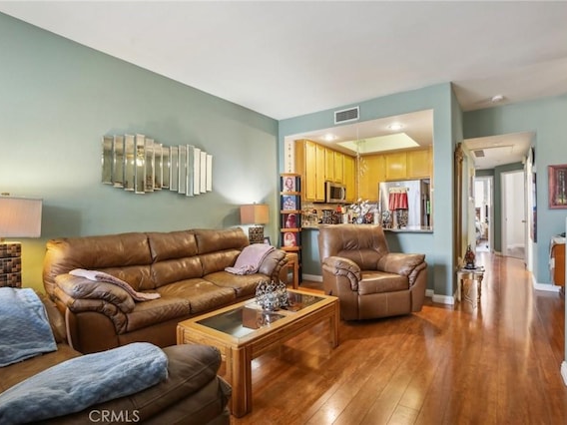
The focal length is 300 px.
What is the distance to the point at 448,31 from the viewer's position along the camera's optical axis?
8.70 ft

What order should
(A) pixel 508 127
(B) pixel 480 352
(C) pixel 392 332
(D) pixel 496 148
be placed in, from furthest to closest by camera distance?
(D) pixel 496 148
(A) pixel 508 127
(C) pixel 392 332
(B) pixel 480 352

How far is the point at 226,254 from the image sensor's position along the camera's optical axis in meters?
3.76

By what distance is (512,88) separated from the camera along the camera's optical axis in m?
3.87

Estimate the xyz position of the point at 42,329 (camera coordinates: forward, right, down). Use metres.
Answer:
(1.72, -1.32, 0.64)

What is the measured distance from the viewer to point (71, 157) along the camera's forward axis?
2.95 meters

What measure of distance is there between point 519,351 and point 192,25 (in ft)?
12.8

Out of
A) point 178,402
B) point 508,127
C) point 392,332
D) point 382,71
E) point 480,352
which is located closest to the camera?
point 178,402

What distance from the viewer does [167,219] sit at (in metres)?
3.71

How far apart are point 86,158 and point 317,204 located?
4043 mm

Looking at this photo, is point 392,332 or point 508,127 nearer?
point 392,332

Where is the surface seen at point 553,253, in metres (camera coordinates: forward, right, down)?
(3.89, 3.62, 0.55)

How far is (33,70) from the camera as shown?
2.72 metres

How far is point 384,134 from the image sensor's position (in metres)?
5.01

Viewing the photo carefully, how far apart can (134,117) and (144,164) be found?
1.69 feet

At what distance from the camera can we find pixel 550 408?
172cm

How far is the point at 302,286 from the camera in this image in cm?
471

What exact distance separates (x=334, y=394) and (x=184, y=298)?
1.48 meters

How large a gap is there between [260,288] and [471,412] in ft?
5.52

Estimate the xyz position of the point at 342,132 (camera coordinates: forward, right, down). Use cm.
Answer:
(492, 98, -132)

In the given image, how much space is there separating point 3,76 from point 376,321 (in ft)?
13.2

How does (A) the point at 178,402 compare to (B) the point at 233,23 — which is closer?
(A) the point at 178,402

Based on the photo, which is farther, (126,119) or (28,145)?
(126,119)
